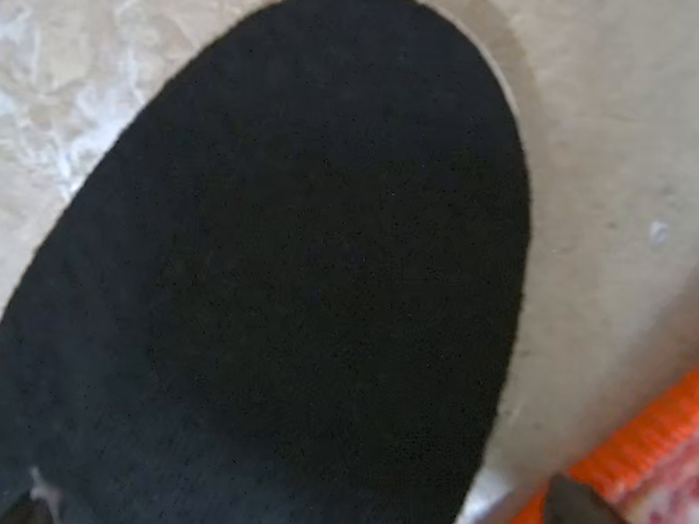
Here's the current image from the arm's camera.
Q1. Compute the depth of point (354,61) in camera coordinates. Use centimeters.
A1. About 8.4 cm.

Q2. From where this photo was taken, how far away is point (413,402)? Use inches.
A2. About 3.8 in.

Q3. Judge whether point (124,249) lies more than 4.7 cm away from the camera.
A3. Yep.

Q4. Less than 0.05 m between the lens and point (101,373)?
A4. Nope.

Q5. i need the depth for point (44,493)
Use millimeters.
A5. About 106 mm.

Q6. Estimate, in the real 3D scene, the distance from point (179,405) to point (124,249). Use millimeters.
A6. About 26 mm.

